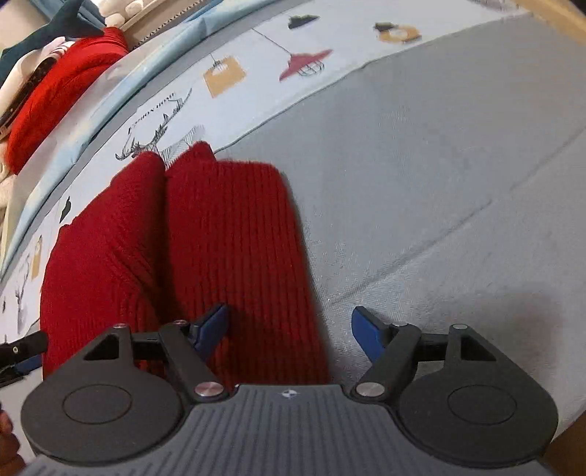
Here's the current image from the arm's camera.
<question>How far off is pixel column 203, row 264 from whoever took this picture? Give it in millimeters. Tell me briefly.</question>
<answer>Close to 167 mm.</answer>
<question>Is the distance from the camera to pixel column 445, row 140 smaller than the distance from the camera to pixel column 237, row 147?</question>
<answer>Yes</answer>
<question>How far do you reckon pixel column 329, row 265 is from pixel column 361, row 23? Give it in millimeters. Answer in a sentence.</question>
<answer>They're about 371 mm apart.</answer>
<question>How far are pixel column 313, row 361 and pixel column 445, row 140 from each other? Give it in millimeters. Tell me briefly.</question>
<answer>Around 198 mm, point to point.</answer>
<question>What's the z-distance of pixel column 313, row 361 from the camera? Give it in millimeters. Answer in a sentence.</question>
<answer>The depth is 143 mm.</answer>
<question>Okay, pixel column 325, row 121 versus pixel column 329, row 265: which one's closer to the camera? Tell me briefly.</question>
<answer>Looks like pixel column 329, row 265.</answer>
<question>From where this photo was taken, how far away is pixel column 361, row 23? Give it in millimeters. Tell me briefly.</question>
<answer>About 301 mm from the camera.</answer>
